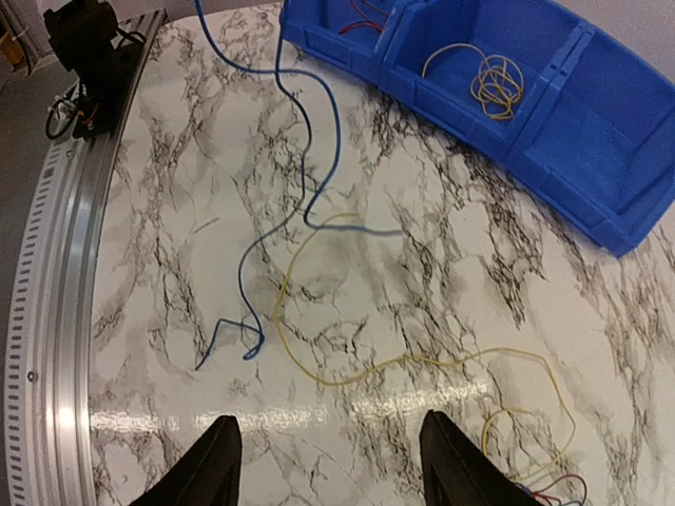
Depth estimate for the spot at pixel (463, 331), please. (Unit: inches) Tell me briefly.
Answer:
In this image, the depth of the spot at pixel (463, 331) is roughly 10.9 inches.
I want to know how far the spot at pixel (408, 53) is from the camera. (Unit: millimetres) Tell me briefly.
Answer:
From the viewpoint of this photo, the spot at pixel (408, 53) is 335 millimetres away.
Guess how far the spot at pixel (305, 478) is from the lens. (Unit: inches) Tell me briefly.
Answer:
From the lens, the spot at pixel (305, 478) is about 9.2 inches away.
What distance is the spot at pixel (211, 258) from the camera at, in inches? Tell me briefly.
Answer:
Along the camera's viewing axis, the spot at pixel (211, 258) is 12.2 inches out.
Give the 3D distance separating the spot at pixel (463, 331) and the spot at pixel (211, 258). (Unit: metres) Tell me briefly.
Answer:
The spot at pixel (463, 331) and the spot at pixel (211, 258) are 0.223 metres apart.
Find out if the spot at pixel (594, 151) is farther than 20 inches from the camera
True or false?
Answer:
false
